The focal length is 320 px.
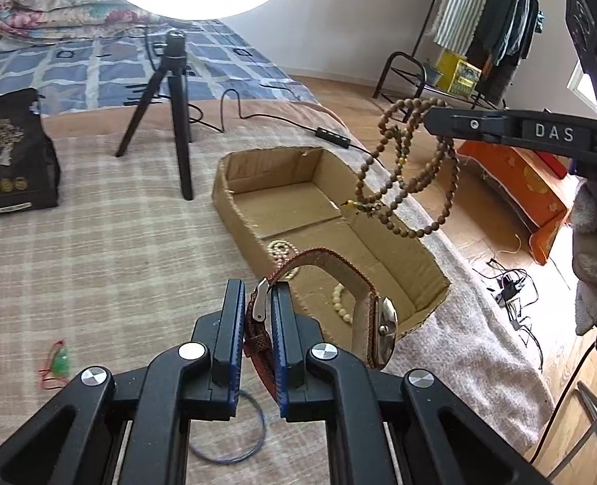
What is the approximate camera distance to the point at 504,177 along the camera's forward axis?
1.404m

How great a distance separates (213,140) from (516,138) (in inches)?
17.57

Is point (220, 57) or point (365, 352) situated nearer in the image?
point (365, 352)

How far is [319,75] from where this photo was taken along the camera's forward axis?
189.6 cm

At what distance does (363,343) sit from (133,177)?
37.0 centimetres

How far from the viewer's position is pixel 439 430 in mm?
56

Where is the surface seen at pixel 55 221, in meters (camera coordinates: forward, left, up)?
(0.284, 0.277, 0.018)

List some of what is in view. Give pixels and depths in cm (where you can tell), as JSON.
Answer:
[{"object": "red-green trinket", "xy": [56, 360], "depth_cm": 20.0}, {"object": "necklace", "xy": [404, 172]}, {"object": "dark hoop", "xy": [239, 444]}, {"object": "red-brown wristwatch", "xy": [361, 302], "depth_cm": 13.4}, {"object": "tripod", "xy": [178, 142], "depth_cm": 35.2}, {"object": "open cardboard box", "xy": [226, 198], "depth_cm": 31.7}]

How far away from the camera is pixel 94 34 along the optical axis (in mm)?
723

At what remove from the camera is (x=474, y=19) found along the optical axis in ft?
4.933

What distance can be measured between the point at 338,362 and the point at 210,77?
0.777 metres

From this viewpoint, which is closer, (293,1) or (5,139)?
(5,139)

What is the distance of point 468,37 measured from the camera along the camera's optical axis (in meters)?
1.609

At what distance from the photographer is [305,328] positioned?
98 mm

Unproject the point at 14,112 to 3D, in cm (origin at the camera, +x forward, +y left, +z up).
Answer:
(20.1, 28.3, 12.5)

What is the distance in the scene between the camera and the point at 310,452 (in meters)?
0.228

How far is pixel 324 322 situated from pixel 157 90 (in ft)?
1.101

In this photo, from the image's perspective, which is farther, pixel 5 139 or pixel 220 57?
pixel 220 57
